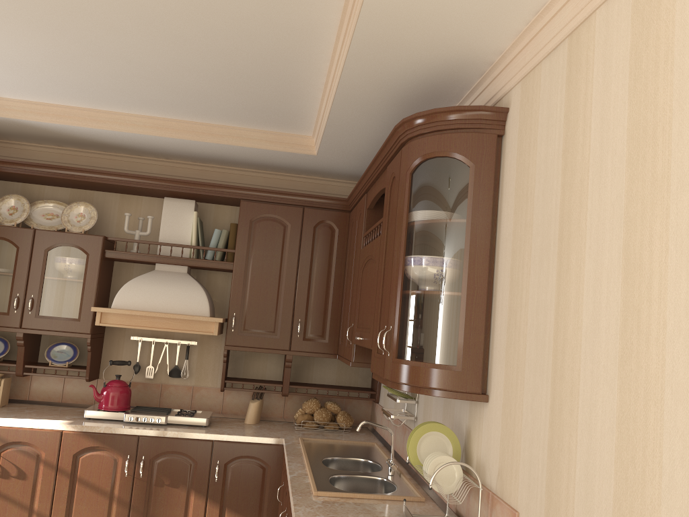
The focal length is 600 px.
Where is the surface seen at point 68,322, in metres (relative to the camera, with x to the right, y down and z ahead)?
(-1.65, 0.38, 3.58)

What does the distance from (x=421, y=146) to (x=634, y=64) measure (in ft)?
3.08

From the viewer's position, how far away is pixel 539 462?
161 centimetres

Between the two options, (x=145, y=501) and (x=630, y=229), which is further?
(x=145, y=501)

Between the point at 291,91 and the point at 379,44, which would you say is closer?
the point at 379,44

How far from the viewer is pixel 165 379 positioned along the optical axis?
391 centimetres

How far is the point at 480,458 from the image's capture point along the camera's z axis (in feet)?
6.66

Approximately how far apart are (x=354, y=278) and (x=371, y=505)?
1373mm

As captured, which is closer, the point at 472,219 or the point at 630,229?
the point at 630,229

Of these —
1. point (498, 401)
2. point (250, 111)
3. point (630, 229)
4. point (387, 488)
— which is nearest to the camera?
point (630, 229)

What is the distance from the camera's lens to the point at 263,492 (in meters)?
3.34

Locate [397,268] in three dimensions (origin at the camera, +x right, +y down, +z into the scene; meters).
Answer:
(0.20, 0.04, 2.26)

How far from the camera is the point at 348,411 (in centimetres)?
403

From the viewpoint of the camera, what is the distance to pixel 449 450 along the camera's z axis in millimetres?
2159

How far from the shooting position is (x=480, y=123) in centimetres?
212

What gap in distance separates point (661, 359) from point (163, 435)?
2.81 meters

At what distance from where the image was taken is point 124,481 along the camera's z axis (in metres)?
3.25

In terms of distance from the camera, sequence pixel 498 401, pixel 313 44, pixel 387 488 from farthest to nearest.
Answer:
pixel 387 488, pixel 313 44, pixel 498 401

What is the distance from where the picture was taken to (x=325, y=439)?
3.40m

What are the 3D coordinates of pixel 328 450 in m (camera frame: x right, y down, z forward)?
(-0.08, 1.02, 3.17)

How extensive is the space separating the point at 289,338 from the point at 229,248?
2.27 feet

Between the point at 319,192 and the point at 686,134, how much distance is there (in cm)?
311

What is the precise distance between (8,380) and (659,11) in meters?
3.83
